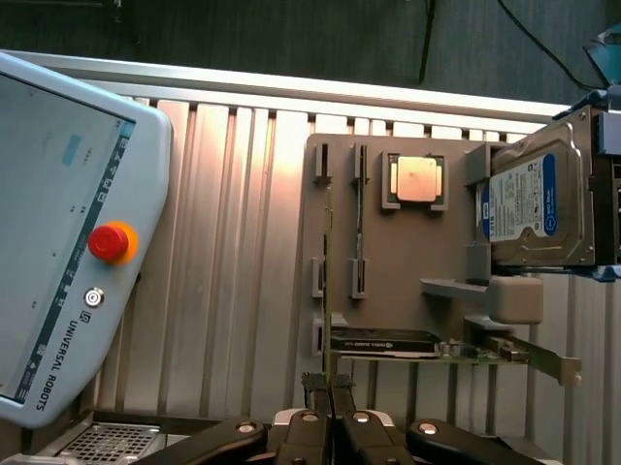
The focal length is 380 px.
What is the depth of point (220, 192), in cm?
37.7
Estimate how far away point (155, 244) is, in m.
0.369
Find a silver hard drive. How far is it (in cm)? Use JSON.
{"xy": [524, 200], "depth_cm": 29.5}
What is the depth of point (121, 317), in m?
0.361
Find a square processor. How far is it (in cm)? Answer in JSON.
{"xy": [416, 179], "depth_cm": 36.4}
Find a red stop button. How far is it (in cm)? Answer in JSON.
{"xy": [108, 243], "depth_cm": 30.8}
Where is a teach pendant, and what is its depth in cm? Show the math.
Position in the image: (68, 233)
Edge pixels: (85, 83), (85, 386)
Apparent span = 386 − 83 = 303 px
Physical span ≈ 26.5 cm
Distance from the camera = focal length × physical span ÷ apparent span = 380 × 26.5 ÷ 303 = 33.2 cm
